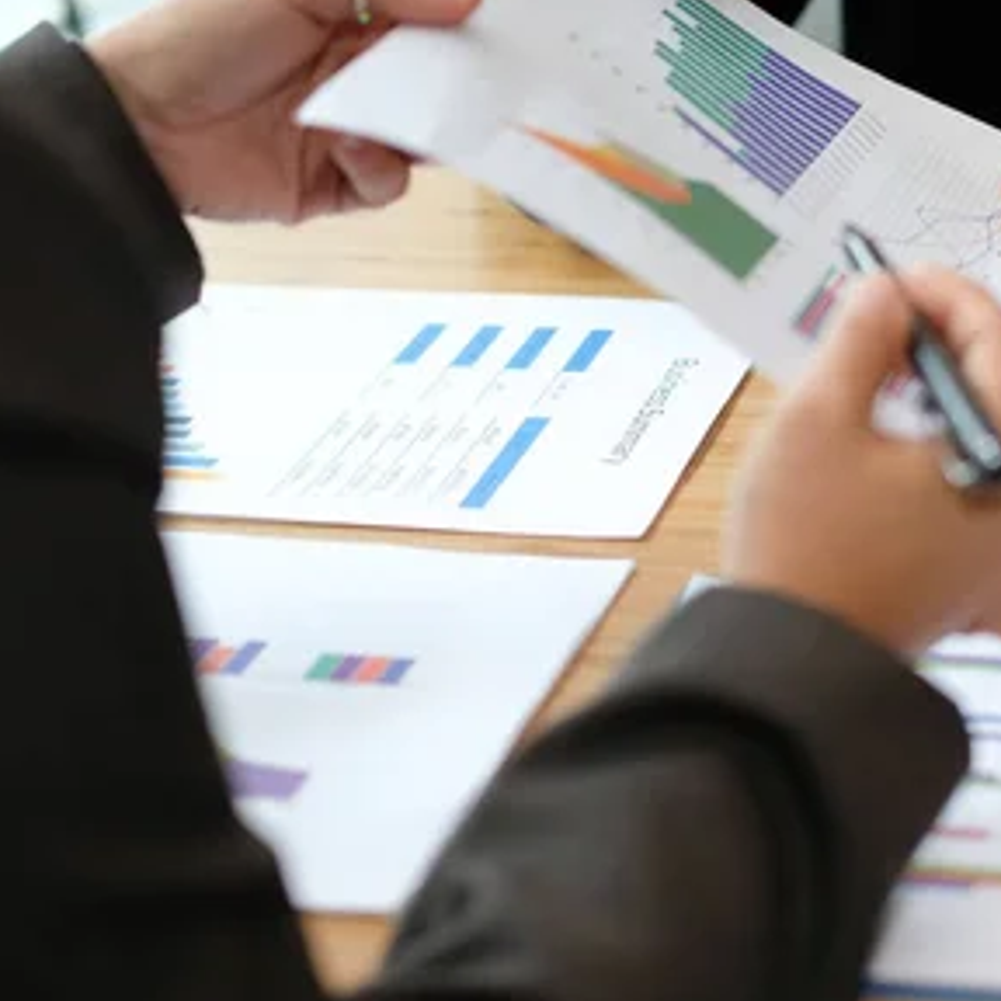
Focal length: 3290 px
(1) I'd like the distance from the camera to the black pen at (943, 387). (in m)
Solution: Depth: 0.986 m.
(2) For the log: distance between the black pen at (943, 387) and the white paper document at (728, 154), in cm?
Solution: Best guess: 17.8 cm.
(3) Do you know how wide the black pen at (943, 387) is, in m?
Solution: Close to 0.012 m.
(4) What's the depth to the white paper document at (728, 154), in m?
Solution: Depth: 1.129 m.
